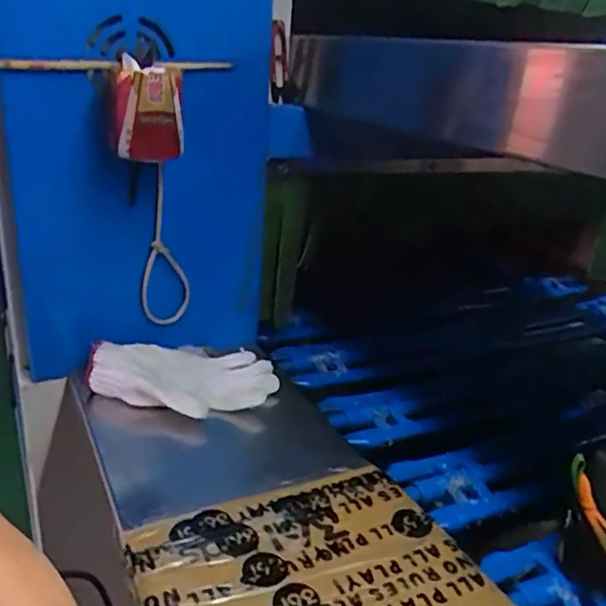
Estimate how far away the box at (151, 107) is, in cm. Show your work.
Opposite edges: (128, 54), (128, 160)
True size ≈ 10.6 cm
Size in the image = 160 − 54 = 106 px
Focal length ≈ 620 px
Depth = focal length × true size / size in the image = 620 × 10.6 / 106 = 62.0 cm
